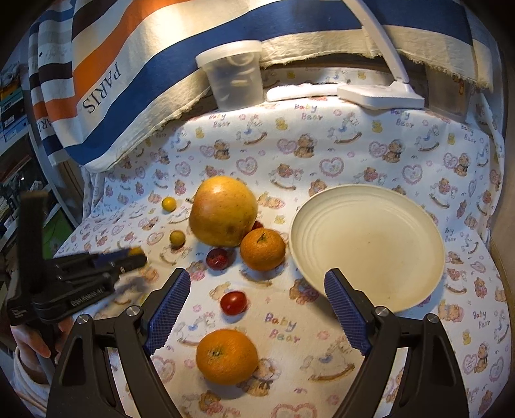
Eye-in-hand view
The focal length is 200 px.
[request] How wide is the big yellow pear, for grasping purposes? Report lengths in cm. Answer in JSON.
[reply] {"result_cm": 7.1}
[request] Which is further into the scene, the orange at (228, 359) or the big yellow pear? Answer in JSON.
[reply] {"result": "big yellow pear"}
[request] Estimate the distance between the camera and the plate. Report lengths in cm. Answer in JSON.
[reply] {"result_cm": 21.9}
